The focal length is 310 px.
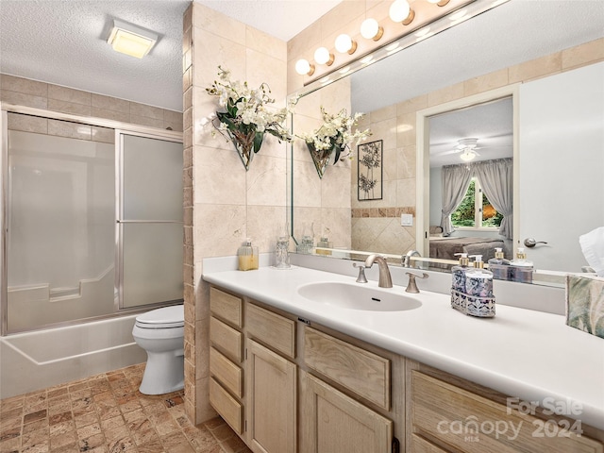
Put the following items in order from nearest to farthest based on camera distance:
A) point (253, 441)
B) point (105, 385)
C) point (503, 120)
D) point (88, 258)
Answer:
point (503, 120) < point (253, 441) < point (105, 385) < point (88, 258)

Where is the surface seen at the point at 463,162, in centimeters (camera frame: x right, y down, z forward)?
(63, -25, 121)

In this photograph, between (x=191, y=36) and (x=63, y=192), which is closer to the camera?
(x=191, y=36)

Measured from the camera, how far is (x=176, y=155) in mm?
2936

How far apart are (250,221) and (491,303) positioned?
1361 millimetres

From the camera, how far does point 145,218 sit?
2787 mm

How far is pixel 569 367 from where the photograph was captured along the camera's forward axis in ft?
2.07

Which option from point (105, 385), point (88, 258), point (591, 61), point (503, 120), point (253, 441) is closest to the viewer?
point (591, 61)

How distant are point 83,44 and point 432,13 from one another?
2246 millimetres

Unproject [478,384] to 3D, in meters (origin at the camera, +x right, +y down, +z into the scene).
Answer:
(0.37, 0.33, 0.66)

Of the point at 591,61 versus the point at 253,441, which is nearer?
the point at 591,61

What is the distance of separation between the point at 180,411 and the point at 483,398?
71.6 inches

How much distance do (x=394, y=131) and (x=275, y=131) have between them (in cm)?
75

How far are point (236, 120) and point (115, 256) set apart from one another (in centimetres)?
173

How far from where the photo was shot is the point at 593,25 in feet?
3.10

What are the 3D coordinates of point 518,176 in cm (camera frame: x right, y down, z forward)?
(74, -17, 108)

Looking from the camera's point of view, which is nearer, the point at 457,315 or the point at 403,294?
the point at 457,315

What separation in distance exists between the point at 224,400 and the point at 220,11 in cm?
214

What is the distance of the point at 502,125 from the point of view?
3.68ft

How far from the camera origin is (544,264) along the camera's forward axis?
1.05 metres

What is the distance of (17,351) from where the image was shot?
7.05ft

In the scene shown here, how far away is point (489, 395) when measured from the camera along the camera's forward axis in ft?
2.11

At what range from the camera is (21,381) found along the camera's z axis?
6.93 feet
